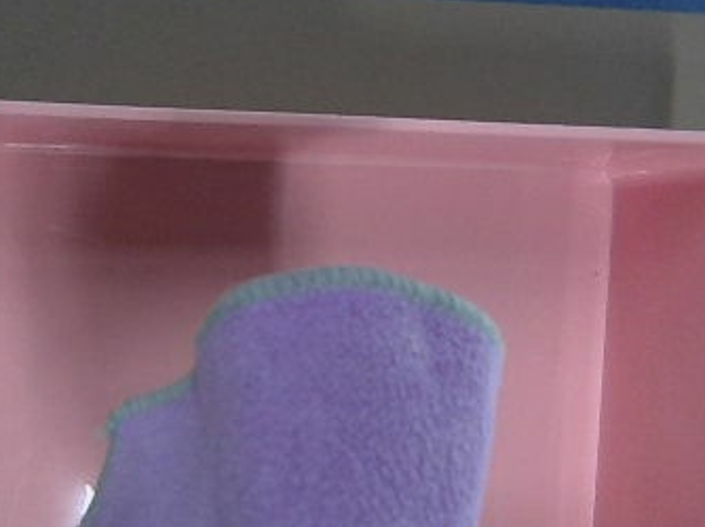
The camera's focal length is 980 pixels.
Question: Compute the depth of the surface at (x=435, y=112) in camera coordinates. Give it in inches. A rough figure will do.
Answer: Looks like 18 inches.

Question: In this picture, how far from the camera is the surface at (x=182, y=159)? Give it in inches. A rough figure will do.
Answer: The surface at (x=182, y=159) sits about 16 inches away.

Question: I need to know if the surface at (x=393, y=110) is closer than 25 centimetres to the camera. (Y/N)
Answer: N.

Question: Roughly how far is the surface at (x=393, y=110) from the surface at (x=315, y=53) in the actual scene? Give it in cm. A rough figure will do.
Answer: I'd say 4 centimetres.

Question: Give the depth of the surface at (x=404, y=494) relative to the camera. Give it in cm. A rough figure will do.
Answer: 18 centimetres.

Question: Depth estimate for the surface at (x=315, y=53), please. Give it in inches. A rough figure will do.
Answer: About 17 inches from the camera.

